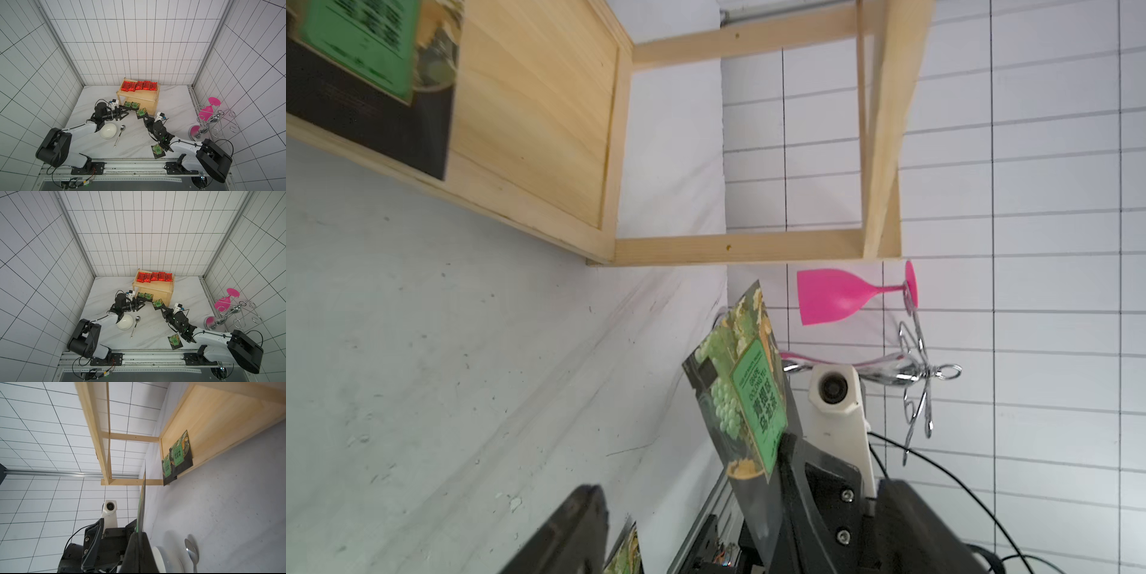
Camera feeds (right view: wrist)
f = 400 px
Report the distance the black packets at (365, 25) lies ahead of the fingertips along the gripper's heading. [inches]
Approximately 4.3 inches.

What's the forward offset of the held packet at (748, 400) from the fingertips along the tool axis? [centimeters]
Roughly 5.6 centimeters ahead of the tips.

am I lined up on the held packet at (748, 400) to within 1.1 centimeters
No

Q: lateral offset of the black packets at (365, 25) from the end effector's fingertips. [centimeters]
13.6 centimeters to the left, more or less.

